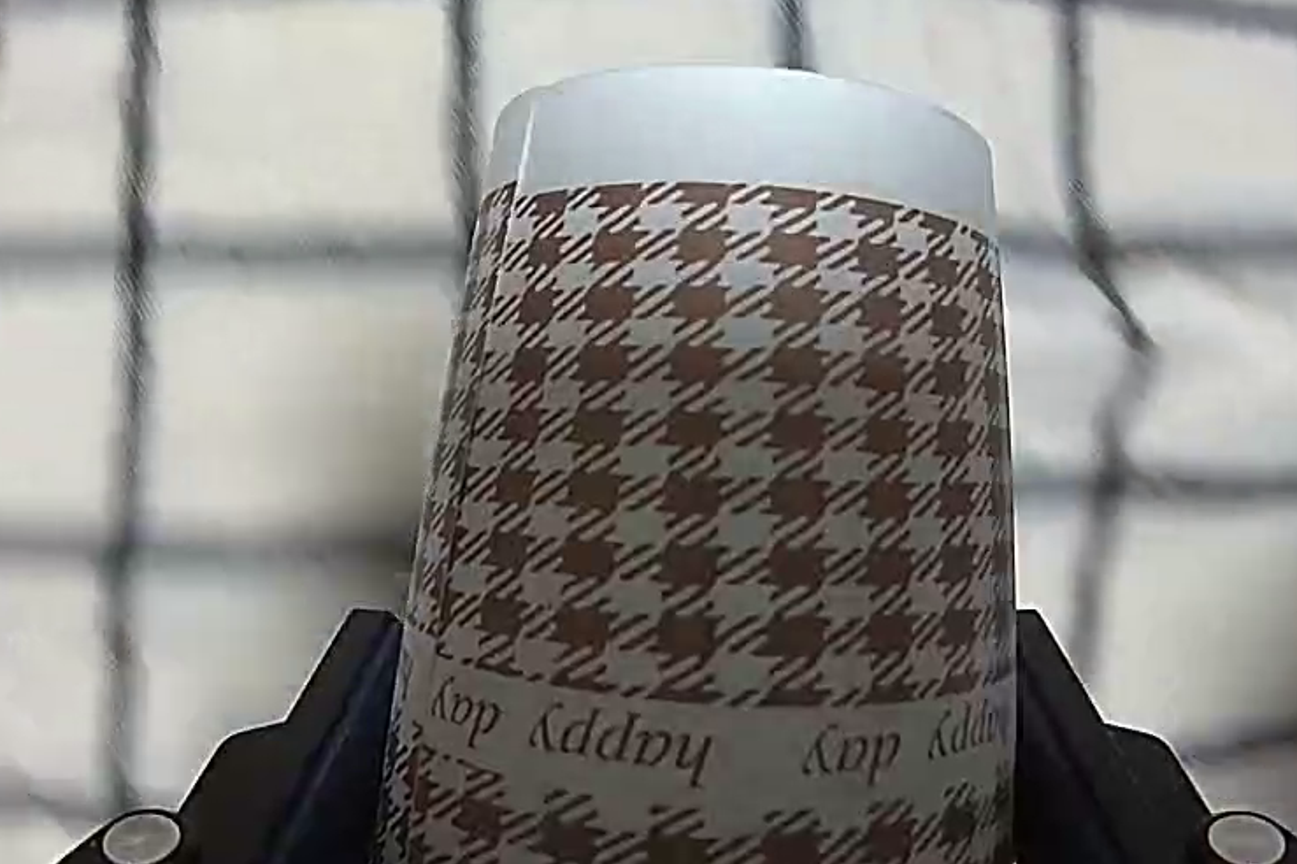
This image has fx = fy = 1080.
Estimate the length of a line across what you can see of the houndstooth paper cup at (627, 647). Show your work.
Actual span: about 5.3 cm
Edge pixels: (400, 650), (1014, 643)
Apparent span = sqrt((1014 - 400)^2 + (650 - 643)^2) = 614 px
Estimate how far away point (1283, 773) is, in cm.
18.1
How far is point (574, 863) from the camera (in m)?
0.07
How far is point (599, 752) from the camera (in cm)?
7.6
